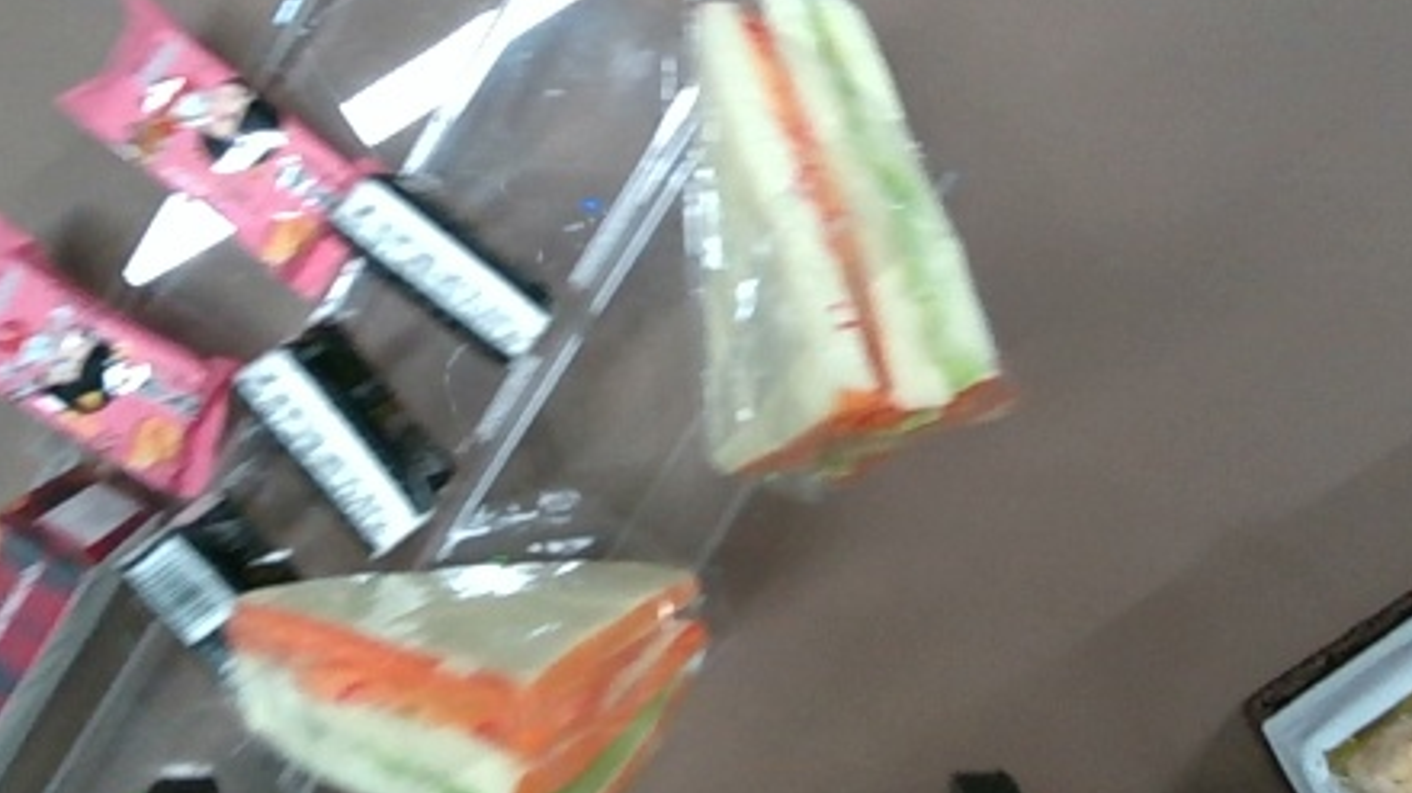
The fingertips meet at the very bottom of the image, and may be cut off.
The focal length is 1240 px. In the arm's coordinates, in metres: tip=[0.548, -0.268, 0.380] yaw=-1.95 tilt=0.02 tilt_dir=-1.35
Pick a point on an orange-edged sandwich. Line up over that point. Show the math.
Orange-edged sandwich: at (473, 701)
Going straight down, the gripper lands at: (643, 379)
Error right in the image ~ -0.041 m
Error up in the image ~ -0.051 m
Image right, in the arm's axes = (cos(yaw), sin(yaw)) = (cos(-1.95), sin(-1.95)) = (-0.370, -0.929)
Image up, in the arm's axes = (-sin(yaw), cos(yaw)) = (0.929, -0.370)
Move = error right * image right + error up * image up = -0.041 * (-0.370, -0.929) + (-0.051) * (0.929, -0.370) = (-0.032, 0.057) m
Target = tip + move = (0.548, -0.268) + (-0.032, 0.057) = (0.516, -0.211) m
Distance to move = sqrt((-0.032)**2 + 0.057**2) = 0.065 m
Lined up before moving (within 0.02 m)? 0.065 >= 0.02, so no
